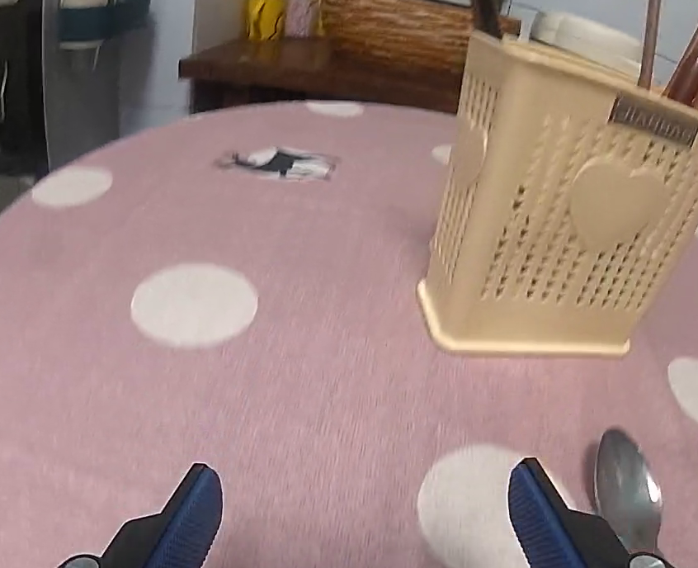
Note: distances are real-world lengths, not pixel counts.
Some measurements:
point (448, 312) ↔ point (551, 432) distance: 8.1 centimeters
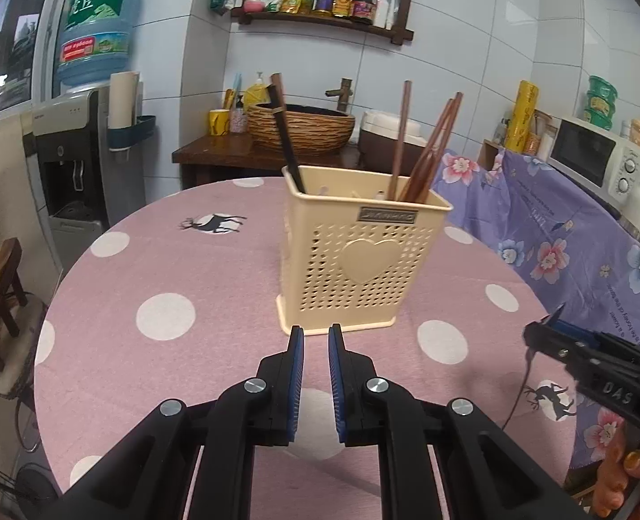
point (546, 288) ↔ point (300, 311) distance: 81.7 centimeters
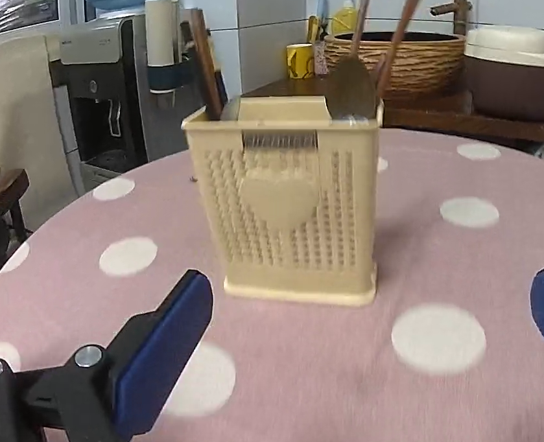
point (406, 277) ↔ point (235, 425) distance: 20.0 centimeters
